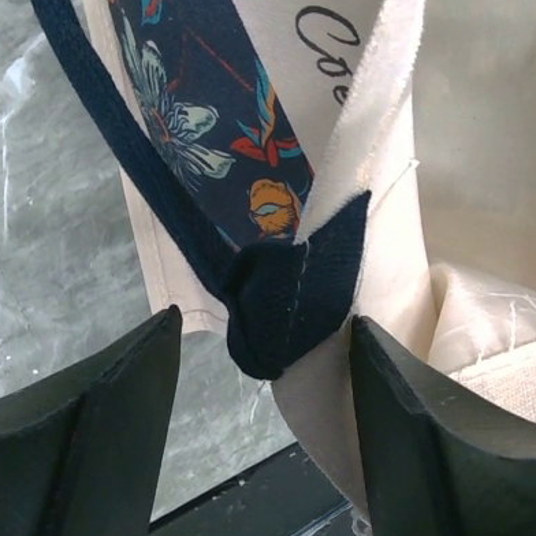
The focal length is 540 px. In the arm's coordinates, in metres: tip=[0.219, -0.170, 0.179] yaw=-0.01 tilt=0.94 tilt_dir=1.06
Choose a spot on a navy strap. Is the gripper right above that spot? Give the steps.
Navy strap: pixel (294, 296)
Going straight down, the gripper lands at: (263, 324)
Offset right in the image ≈ -0.009 m (as if seen from straight overhead; perspective puts the point's pixel right of the landing spot)
Offset up in the image ≈ 0.012 m
Image right, in the arm's axes = (cos(yaw), sin(yaw)) = (cos(-0.01), sin(-0.01)) = (1.000, -0.010)
Image up, in the arm's axes = (-sin(yaw), cos(yaw)) = (0.010, 1.000)
Move = offset right × image right + offset up × image up = -0.009 × (1.000, -0.010) + 0.012 × (0.010, 1.000) = (-0.009, 0.012) m
Goal = tip + move = (0.219, -0.170) + (-0.009, 0.012) = (0.210, -0.158) m
Distance to move = √((-0.009)² + 0.012²) = 0.015 m
Lined up (within 0.02 m)? 0.015 < 0.02, so yes
